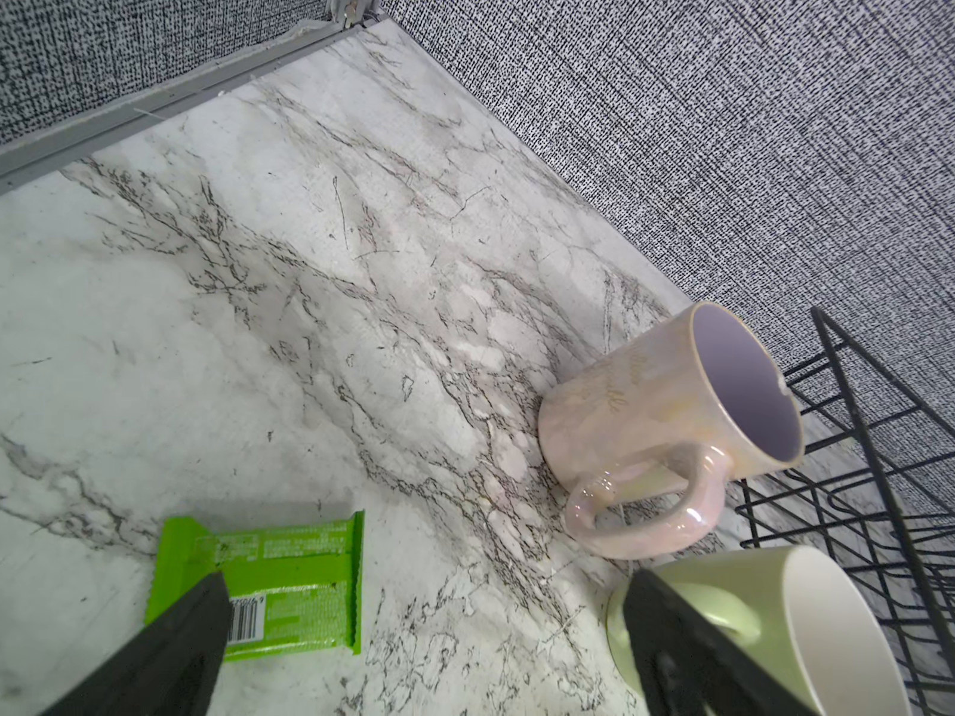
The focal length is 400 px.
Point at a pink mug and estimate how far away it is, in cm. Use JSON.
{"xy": [676, 416], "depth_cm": 19.5}
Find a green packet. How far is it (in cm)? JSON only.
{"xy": [290, 570], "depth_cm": 16.7}
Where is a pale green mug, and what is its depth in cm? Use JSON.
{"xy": [779, 598], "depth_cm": 16.7}
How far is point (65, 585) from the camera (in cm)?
14.4
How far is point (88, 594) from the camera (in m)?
0.146
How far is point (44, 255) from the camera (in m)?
0.184
